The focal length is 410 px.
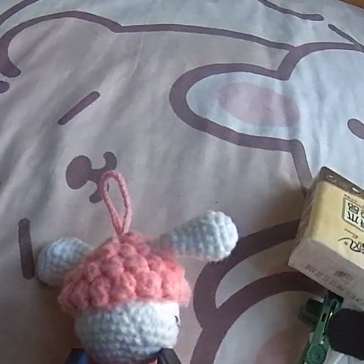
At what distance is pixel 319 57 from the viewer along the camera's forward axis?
13.15 inches

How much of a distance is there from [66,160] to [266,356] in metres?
0.154

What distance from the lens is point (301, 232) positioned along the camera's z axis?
0.652 feet

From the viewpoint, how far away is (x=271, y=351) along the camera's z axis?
0.624ft

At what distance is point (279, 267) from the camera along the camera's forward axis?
217 millimetres

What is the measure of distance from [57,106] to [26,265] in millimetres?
110

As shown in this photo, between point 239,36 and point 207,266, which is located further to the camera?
point 239,36

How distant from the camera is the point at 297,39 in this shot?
342 mm

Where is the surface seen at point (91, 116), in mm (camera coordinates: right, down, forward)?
(-56, -43, 253)

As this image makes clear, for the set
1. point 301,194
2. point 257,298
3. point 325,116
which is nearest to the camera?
point 257,298

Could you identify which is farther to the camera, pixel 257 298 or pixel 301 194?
pixel 301 194

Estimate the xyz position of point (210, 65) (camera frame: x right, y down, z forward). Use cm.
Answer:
(2.2, -8.8, 29.7)

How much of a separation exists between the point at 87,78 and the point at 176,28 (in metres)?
0.095

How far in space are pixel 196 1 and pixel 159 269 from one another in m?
0.289

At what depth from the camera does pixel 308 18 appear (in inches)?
14.65

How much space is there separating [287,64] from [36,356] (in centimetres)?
27.9

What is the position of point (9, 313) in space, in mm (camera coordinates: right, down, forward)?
(-84, 63, 179)

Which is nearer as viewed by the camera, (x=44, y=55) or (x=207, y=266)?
(x=207, y=266)

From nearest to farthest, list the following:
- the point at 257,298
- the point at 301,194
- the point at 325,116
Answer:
the point at 257,298, the point at 301,194, the point at 325,116

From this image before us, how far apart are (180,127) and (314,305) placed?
13.3 cm

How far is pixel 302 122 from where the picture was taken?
0.923ft

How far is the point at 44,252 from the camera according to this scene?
16.7cm

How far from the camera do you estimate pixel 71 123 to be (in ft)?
0.810
